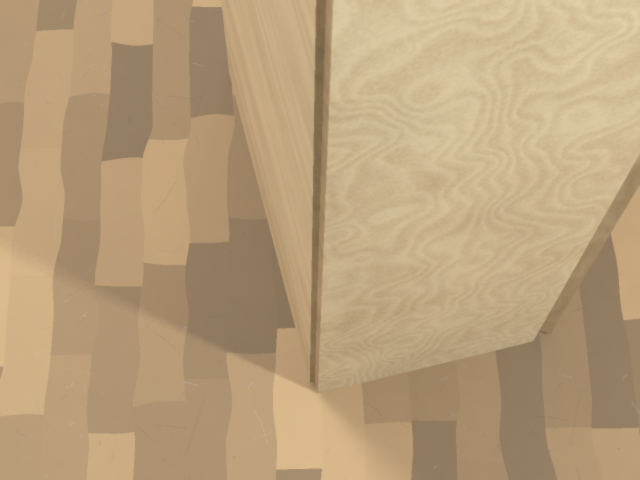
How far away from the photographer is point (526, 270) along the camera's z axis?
64.5 centimetres

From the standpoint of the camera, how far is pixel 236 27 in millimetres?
709

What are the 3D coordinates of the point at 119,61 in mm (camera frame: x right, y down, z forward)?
(-156, -139, 873)

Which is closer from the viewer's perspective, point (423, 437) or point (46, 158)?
point (423, 437)

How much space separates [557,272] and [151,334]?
11.32 inches

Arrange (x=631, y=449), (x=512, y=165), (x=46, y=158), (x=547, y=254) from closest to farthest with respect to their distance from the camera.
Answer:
(x=512, y=165) → (x=547, y=254) → (x=631, y=449) → (x=46, y=158)

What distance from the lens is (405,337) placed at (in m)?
0.70

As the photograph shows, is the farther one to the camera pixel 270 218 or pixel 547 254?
pixel 270 218

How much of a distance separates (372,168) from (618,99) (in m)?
0.11

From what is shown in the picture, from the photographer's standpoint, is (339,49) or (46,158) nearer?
(339,49)

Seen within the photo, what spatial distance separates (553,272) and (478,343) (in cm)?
11.1

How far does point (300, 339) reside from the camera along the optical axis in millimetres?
764

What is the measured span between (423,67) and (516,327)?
0.36 metres

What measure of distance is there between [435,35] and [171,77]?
1.641 feet

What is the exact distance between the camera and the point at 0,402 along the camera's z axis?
76.0 centimetres

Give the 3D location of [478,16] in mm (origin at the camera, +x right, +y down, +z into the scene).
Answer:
(55, -78, 391)

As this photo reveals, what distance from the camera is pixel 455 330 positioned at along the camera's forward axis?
2.344 feet

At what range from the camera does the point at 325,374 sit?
730mm

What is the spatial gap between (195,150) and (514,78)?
438 millimetres

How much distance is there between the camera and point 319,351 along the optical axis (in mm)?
684

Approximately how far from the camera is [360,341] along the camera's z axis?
2.250ft

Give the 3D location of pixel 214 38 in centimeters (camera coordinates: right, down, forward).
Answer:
(-8.3, -15.9, 88.3)

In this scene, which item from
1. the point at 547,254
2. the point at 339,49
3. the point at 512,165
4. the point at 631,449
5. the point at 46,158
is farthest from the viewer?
the point at 46,158
